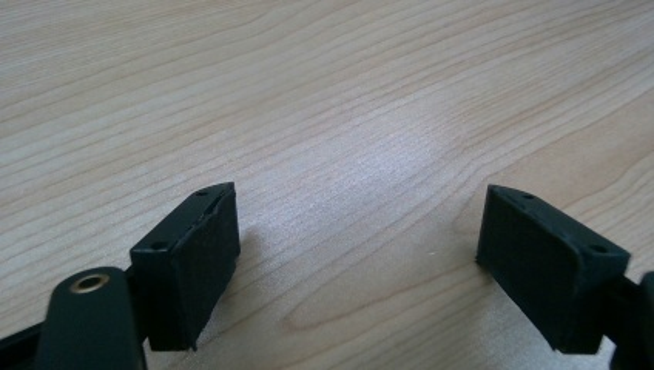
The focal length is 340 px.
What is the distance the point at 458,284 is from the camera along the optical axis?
0.10 meters

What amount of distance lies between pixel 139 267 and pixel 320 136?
3.07 inches

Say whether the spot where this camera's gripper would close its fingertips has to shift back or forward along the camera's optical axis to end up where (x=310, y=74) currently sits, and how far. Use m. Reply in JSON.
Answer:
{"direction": "forward", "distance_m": 0.026}

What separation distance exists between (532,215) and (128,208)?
116 mm

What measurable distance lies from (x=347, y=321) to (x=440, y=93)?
0.310ft

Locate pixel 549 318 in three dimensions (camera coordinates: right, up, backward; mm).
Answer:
(45, -27, -67)

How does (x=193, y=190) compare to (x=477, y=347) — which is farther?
(x=193, y=190)

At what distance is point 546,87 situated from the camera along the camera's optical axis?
5.38 inches

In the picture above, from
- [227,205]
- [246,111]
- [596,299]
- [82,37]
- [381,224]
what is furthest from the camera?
[82,37]

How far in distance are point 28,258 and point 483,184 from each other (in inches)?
5.81

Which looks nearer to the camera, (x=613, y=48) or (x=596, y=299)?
(x=596, y=299)

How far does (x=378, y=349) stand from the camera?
0.09 meters

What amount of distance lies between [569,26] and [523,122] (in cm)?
6.9

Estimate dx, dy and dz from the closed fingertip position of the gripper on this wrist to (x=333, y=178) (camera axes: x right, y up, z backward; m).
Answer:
(-0.007, 0.010, -0.002)

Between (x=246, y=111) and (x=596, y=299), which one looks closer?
(x=596, y=299)

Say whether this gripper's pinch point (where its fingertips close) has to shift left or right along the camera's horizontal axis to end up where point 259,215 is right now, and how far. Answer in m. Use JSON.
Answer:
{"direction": "left", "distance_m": 0.031}

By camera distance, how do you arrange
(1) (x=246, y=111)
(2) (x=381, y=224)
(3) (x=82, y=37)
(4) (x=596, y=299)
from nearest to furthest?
(4) (x=596, y=299) < (2) (x=381, y=224) < (1) (x=246, y=111) < (3) (x=82, y=37)

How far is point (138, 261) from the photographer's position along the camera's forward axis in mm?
61

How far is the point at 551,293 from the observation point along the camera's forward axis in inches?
2.63

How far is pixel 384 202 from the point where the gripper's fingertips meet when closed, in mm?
10

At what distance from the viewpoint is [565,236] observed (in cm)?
6.5

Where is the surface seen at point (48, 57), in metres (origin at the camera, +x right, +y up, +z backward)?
(-0.120, 0.055, -0.143)

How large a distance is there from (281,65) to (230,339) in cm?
10.6

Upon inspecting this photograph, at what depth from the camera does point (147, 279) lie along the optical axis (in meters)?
0.06

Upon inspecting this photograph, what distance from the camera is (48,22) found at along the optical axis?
155 mm

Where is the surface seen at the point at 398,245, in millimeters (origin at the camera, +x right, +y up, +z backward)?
(22, -19, -104)

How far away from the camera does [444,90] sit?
13.5cm
